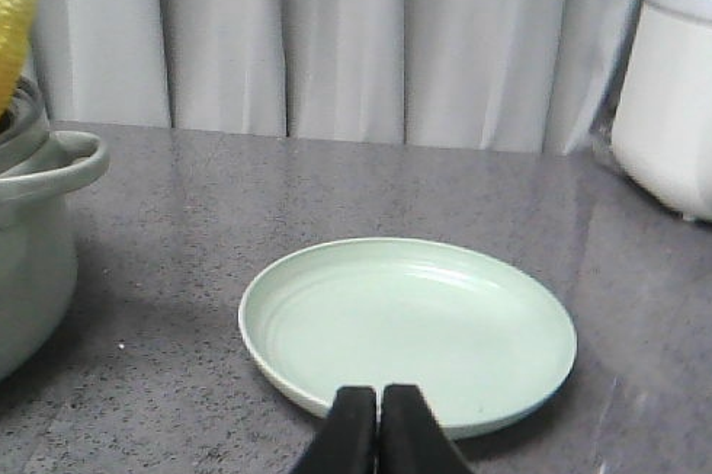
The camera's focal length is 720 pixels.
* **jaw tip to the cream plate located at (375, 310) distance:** 33.7 cm
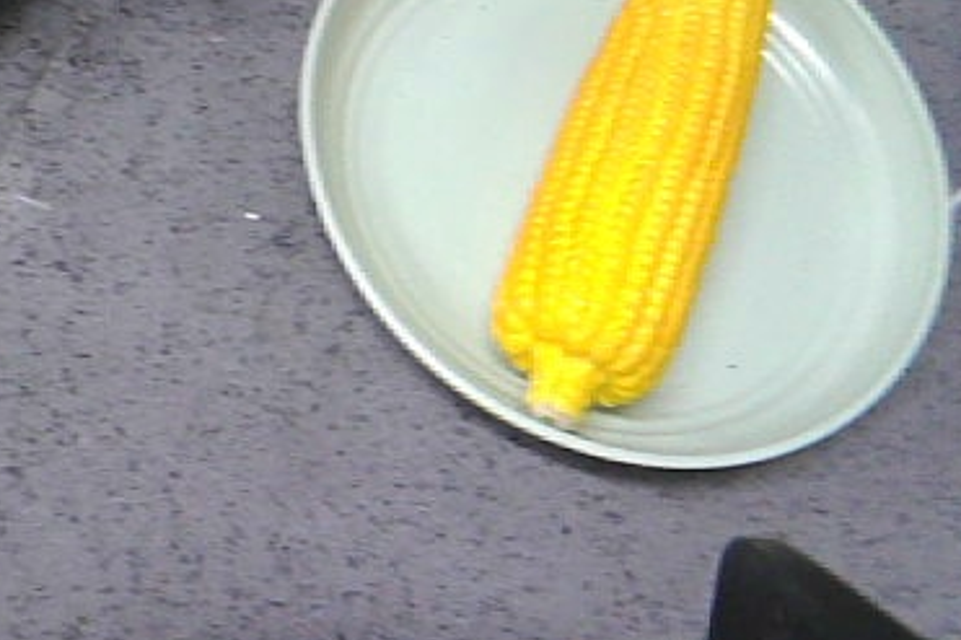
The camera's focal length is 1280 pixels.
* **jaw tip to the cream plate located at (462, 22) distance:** 30.5 cm
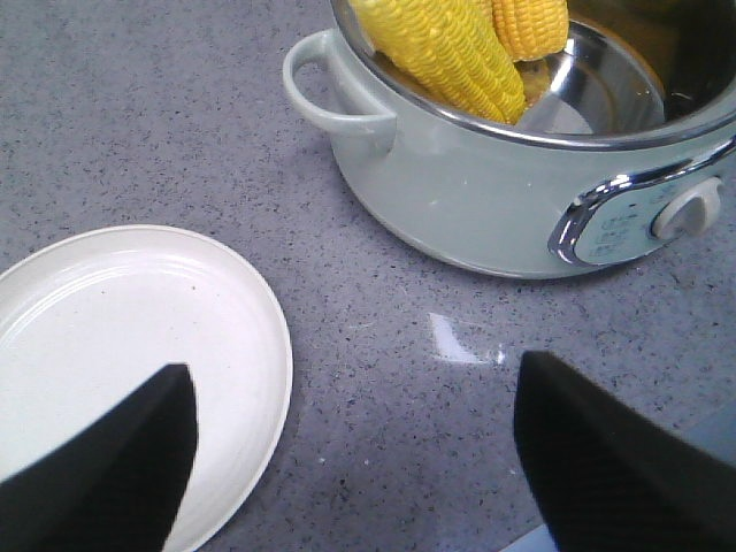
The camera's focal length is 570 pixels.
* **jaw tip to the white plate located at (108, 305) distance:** 26.4 cm
